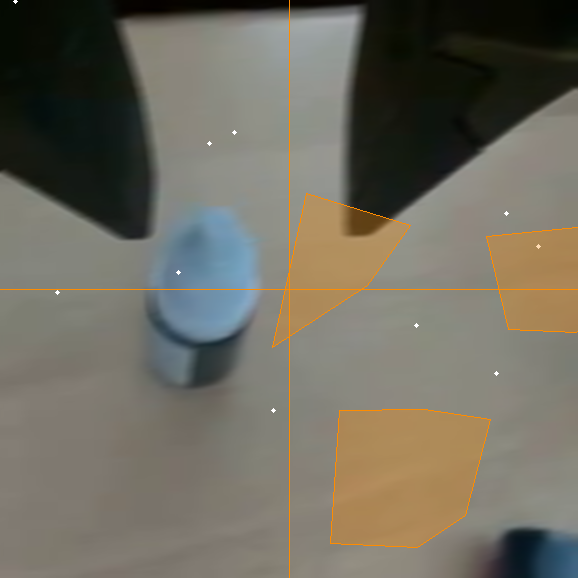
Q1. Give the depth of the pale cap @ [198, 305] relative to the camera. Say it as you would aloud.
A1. Five inches.

